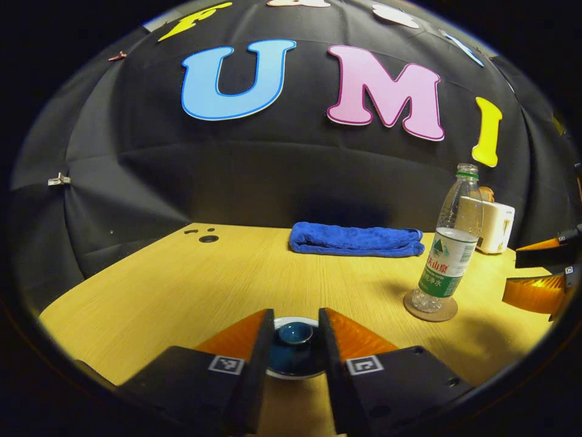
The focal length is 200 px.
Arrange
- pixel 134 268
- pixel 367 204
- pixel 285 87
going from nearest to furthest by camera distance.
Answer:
pixel 134 268, pixel 285 87, pixel 367 204

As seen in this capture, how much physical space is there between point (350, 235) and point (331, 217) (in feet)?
0.28

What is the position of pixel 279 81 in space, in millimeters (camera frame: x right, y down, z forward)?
(-29, -389, 371)

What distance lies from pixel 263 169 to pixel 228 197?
0.14m

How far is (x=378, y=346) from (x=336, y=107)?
501mm

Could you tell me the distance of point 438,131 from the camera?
0.37 m

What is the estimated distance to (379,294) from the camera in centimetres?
25.4

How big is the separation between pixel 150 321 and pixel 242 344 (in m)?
0.19

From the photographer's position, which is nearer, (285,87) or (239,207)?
(285,87)

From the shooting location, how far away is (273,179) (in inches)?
19.42

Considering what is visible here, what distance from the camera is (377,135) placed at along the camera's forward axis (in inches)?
16.28

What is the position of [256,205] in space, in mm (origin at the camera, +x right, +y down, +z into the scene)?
(-96, -42, 535)

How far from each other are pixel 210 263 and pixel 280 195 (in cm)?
26.9

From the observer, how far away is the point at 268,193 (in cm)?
51.3

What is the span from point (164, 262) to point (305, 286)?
0.948ft

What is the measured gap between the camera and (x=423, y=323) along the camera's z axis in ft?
0.55

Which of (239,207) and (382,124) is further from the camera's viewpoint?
(239,207)

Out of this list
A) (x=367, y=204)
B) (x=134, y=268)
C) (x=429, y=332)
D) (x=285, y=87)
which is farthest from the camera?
(x=367, y=204)

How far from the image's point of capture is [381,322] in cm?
18.9

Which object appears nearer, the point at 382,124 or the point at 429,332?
the point at 429,332

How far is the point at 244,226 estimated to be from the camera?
57.7cm

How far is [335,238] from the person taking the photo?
455 millimetres

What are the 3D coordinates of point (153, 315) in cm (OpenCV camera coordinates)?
(-18.1, 14.2, 17.5)
